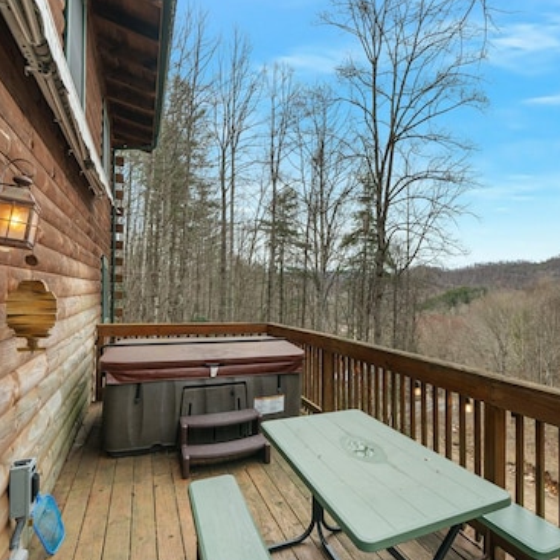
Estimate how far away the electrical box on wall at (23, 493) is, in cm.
191.3
